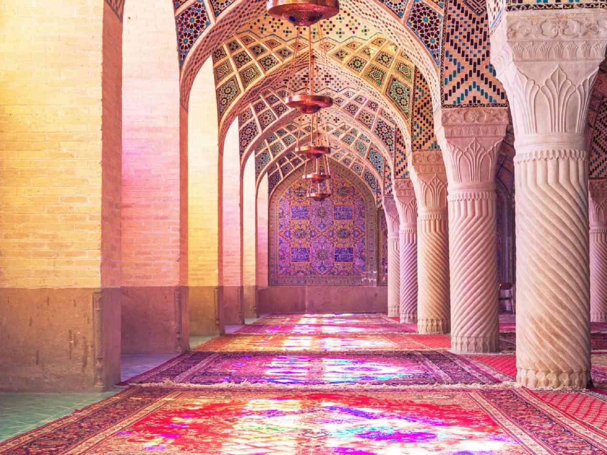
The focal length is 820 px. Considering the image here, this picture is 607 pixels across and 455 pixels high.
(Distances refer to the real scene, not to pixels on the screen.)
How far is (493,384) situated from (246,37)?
7.48 metres

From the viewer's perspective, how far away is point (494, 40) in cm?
661

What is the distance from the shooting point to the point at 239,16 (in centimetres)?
1041

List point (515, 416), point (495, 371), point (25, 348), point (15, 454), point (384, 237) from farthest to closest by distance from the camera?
point (384, 237)
point (495, 371)
point (25, 348)
point (515, 416)
point (15, 454)

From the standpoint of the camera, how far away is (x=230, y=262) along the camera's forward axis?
52.7ft

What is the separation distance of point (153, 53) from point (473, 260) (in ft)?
14.8

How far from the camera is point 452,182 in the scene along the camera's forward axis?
9397 mm

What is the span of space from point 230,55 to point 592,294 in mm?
8006

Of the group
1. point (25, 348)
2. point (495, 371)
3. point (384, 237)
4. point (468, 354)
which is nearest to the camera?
point (25, 348)

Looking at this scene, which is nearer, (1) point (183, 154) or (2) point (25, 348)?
(2) point (25, 348)

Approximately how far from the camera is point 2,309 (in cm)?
615

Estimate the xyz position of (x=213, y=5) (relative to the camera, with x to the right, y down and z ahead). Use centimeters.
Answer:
(-110, -270, 998)

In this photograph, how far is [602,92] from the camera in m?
12.7

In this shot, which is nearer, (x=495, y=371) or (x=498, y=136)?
(x=495, y=371)

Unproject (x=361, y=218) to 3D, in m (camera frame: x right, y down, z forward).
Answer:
(1.61, -0.26, 22.74)

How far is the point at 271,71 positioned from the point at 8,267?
7298mm

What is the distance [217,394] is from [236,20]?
5.92 meters

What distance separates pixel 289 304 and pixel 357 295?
6.21 ft

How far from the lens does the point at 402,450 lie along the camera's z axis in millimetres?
3925

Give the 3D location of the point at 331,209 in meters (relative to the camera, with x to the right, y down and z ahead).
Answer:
(0.78, -0.51, 22.73)

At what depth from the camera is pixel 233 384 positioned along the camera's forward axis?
21.2 ft

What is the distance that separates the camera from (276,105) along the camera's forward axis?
50.4 ft

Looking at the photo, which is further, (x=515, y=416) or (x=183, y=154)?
(x=183, y=154)
